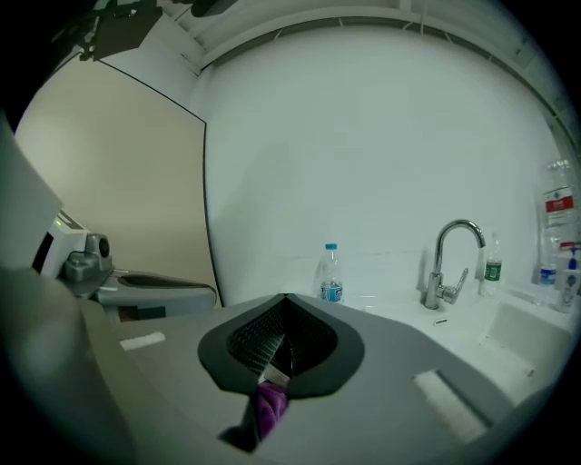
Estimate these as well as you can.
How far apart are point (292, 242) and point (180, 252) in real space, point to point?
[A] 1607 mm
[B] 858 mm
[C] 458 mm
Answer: C
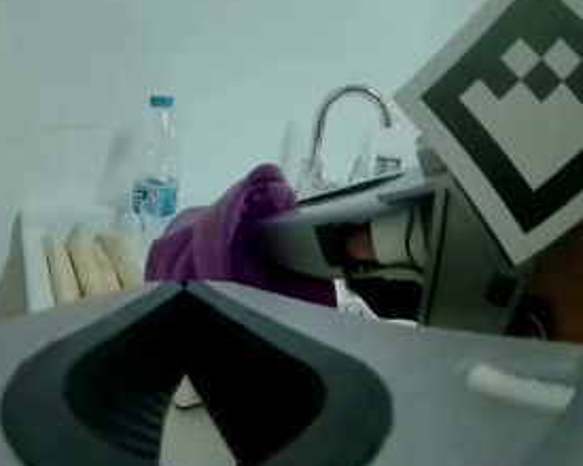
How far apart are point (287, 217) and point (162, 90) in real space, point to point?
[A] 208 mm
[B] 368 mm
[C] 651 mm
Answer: B
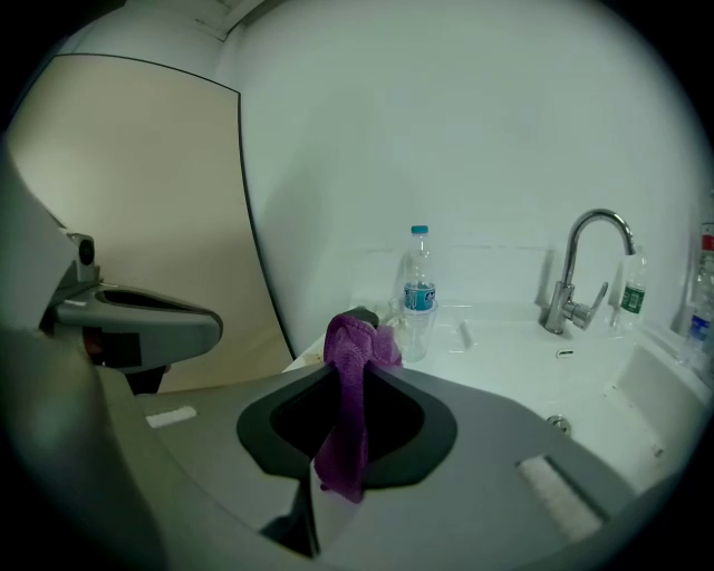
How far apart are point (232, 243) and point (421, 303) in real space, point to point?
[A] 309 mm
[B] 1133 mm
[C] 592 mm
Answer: C
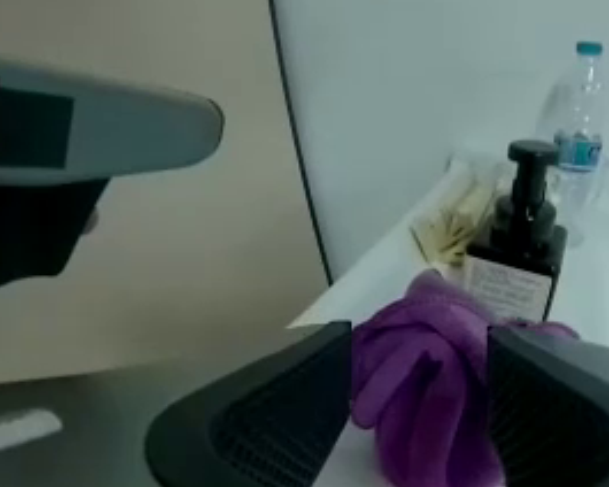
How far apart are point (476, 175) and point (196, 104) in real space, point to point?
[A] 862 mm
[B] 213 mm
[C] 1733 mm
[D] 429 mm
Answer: D
